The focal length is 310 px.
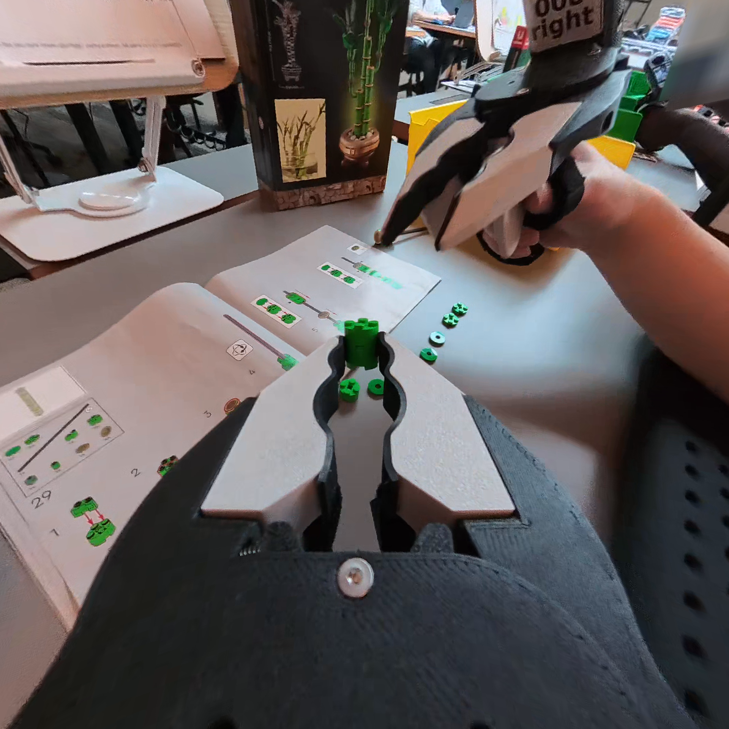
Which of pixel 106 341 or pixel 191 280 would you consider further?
pixel 191 280

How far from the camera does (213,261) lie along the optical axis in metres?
0.336

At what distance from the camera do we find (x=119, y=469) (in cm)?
19.1

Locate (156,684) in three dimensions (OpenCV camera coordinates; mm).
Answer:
(-27, 42, 40)

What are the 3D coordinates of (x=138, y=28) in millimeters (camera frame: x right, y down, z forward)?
(-201, -300, 273)

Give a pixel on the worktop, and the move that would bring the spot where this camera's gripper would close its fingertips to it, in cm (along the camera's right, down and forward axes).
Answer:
(513,374), offset (13.6, 2.4, 12.6)

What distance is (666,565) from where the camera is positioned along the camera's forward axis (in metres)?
0.171

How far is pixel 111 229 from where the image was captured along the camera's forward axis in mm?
347

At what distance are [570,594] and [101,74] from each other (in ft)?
1.393

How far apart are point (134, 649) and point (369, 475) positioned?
171 mm

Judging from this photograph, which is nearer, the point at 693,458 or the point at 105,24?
the point at 693,458

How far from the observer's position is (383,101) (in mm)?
408

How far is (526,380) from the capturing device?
27.6 cm

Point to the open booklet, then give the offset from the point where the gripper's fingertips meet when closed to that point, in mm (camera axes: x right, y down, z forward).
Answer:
(177, 374), offset (-141, 22, 80)

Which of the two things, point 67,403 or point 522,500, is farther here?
point 67,403

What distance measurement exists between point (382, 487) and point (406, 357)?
12.0 cm

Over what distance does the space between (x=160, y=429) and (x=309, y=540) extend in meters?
0.125

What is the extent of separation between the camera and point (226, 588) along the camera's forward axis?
49mm

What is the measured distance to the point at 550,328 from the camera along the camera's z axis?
1.074ft
